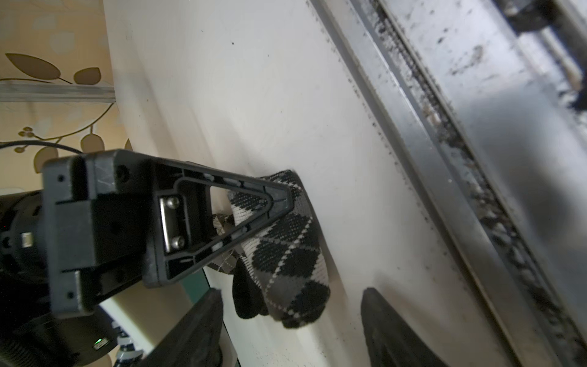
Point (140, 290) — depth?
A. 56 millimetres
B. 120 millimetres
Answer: B
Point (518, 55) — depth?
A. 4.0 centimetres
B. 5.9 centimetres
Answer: B
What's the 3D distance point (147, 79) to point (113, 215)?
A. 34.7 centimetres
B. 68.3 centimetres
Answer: A
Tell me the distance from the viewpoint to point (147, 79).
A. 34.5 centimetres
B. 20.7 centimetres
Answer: A
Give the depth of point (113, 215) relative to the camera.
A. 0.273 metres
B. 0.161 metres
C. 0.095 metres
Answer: C
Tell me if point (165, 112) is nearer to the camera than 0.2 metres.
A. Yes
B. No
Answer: B
